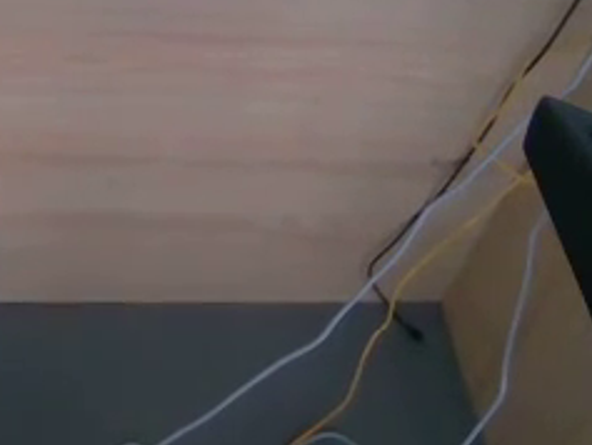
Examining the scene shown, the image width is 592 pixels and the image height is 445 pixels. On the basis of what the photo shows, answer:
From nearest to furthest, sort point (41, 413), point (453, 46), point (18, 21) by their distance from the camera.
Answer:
point (18, 21) → point (453, 46) → point (41, 413)

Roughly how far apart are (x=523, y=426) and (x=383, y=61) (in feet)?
1.73

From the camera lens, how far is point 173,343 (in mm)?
1184

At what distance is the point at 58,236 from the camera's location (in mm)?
1058

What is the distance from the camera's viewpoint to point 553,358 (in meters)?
1.08

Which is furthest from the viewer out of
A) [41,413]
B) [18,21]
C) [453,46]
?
[41,413]

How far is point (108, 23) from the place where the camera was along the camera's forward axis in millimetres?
807

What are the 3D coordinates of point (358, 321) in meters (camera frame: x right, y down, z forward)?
(0.085, 0.147, 1.271)

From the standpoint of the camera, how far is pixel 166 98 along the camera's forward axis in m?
0.90

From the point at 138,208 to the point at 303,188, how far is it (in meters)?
0.21

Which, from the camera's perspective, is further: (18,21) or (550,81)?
(550,81)

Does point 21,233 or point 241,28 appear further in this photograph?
point 21,233

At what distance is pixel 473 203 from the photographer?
3.764ft

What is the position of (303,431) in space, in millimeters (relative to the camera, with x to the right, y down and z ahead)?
(3, 283, 1158)

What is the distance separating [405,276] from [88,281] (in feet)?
1.52

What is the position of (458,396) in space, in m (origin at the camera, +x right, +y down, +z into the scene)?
(0.222, 0.246, 1.245)

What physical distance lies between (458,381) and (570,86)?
47.7 cm

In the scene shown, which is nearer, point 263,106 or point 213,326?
point 263,106

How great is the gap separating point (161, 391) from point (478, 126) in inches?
21.45

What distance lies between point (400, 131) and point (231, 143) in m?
0.20

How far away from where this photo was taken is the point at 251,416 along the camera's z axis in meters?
1.15

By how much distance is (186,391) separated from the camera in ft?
3.77

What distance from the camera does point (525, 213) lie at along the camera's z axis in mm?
1116
